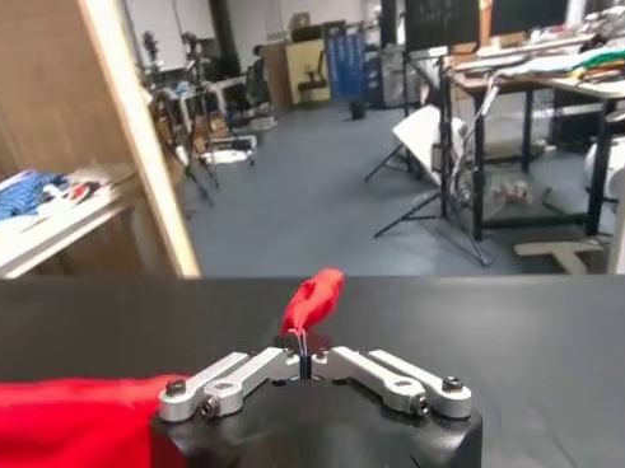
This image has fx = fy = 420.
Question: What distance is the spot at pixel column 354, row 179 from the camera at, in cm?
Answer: Approximately 347.5 cm.

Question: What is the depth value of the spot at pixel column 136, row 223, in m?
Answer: Approximately 1.190 m.

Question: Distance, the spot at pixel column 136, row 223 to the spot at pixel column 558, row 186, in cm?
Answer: Approximately 254.6 cm.

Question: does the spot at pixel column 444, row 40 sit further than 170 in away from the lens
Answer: No.

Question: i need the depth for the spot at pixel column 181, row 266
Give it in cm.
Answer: Approximately 110.9 cm.

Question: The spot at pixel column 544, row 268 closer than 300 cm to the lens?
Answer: Yes.

